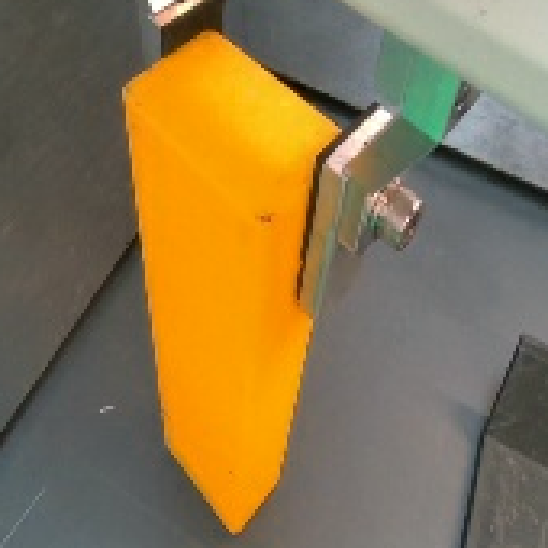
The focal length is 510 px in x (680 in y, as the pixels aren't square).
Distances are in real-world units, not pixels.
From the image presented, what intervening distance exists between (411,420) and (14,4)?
259 mm

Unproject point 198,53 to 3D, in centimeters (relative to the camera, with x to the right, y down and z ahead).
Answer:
(-2.1, -4.6, 14.3)

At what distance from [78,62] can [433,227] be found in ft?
0.743

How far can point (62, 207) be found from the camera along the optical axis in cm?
26.0

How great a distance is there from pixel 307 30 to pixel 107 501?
0.279 m

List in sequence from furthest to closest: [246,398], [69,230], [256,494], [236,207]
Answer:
[69,230] → [256,494] → [246,398] → [236,207]

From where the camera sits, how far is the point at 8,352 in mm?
231

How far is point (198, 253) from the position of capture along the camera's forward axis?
0.449 ft

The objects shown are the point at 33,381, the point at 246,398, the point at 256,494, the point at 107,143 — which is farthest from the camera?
the point at 107,143

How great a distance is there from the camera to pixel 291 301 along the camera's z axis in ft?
0.474

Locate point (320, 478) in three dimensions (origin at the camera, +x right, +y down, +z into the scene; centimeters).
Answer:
(2.2, 7.4, 24.3)

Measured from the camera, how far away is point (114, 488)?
0.748 ft

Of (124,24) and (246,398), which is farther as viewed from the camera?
(124,24)

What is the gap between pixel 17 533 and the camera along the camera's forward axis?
21.2cm

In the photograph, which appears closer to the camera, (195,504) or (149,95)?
(149,95)

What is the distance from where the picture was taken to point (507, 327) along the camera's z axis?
301 mm

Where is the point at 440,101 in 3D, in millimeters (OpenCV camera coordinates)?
(31, -24, 100)

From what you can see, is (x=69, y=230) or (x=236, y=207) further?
(x=69, y=230)

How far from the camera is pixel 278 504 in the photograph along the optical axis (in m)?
0.234

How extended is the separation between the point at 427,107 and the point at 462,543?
0.184 m

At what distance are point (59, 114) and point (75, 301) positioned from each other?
76 millimetres

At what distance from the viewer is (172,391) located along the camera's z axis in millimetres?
204
